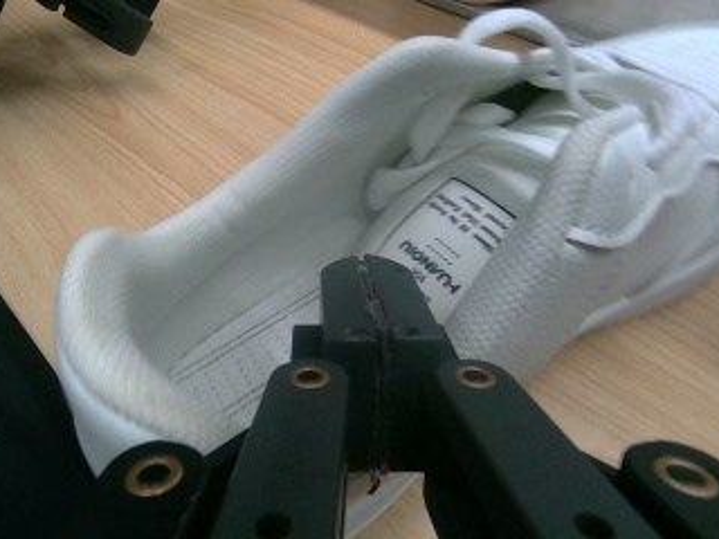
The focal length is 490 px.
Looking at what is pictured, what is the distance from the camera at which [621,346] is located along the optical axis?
0.592 feet

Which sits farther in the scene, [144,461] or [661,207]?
[661,207]

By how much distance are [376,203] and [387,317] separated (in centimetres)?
9.0

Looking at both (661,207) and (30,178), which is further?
(30,178)

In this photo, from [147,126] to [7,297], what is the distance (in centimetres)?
11.5

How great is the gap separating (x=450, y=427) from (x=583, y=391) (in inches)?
4.85

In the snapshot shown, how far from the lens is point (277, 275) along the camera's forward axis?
0.17 meters

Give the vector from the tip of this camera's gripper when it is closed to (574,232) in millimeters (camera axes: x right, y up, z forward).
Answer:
(44, 16, -9)

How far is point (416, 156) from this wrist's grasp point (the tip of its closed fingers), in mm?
72

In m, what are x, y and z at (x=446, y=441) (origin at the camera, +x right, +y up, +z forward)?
(0.012, -0.025, 0.071)

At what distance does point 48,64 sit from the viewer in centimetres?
29.6

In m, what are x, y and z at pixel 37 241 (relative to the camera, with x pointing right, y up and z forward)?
(-0.149, 0.013, 0.212)

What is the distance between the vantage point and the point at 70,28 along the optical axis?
1.045ft

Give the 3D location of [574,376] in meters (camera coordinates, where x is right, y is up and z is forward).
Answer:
(0.074, -0.037, 0.174)

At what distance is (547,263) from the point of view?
0.10 meters

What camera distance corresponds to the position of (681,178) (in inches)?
5.58

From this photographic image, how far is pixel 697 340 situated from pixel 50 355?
239mm

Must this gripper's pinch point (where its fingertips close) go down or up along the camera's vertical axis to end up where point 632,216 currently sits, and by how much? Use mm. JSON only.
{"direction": "up", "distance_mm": 20}

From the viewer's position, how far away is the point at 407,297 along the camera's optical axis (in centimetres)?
9.6

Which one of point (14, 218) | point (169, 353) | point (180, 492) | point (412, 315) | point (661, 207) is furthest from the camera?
point (14, 218)

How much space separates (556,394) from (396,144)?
0.10m

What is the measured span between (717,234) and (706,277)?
31 millimetres

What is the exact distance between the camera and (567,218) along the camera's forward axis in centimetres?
10.4

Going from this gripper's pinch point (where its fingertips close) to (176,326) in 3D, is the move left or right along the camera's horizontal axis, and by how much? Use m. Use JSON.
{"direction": "left", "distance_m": 0.062}

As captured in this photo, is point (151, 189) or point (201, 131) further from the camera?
point (201, 131)

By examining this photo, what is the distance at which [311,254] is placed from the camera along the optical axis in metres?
0.18

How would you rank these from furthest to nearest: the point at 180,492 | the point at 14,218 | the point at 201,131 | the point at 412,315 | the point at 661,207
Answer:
the point at 201,131
the point at 14,218
the point at 661,207
the point at 412,315
the point at 180,492
